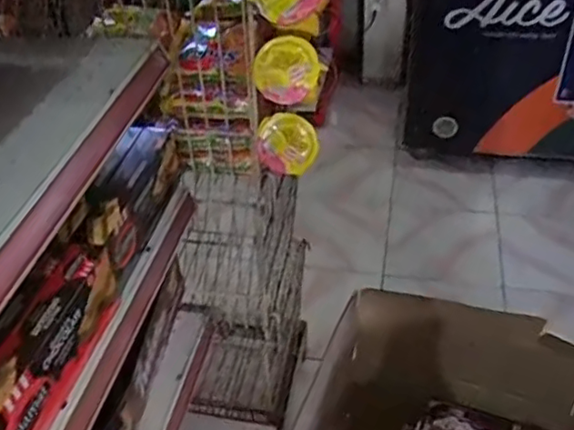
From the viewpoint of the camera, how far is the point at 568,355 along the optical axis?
97.5 centimetres

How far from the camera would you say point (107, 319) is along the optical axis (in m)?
0.644

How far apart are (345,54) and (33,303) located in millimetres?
2107

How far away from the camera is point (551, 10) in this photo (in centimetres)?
148.4

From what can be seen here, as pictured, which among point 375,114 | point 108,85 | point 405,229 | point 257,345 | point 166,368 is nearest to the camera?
point 108,85

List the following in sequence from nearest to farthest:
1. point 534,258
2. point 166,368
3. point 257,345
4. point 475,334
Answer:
point 166,368 → point 475,334 → point 257,345 → point 534,258

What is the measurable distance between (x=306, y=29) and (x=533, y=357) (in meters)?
0.632

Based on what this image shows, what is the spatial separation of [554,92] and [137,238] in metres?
1.403

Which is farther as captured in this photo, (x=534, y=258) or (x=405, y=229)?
(x=405, y=229)

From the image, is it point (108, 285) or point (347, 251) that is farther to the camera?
point (347, 251)

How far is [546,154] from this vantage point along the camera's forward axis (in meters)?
1.810

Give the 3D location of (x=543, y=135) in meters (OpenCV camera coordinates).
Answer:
(0.697, -0.218, 1.753)

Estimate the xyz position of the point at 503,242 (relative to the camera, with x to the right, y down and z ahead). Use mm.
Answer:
(521, 66, 1546)

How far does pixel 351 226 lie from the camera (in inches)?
67.01

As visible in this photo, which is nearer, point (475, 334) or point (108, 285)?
point (108, 285)

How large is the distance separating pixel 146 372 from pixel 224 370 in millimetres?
443

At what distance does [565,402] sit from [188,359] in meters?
0.619

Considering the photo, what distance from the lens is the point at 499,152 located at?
6.082 ft

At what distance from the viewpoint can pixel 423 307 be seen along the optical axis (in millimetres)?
1018

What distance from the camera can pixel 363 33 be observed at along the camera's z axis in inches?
90.64

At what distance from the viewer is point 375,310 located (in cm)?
104.3

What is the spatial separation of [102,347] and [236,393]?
62.7 centimetres

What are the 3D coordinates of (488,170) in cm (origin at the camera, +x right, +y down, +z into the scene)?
(56.9, -12.6, 182.0)
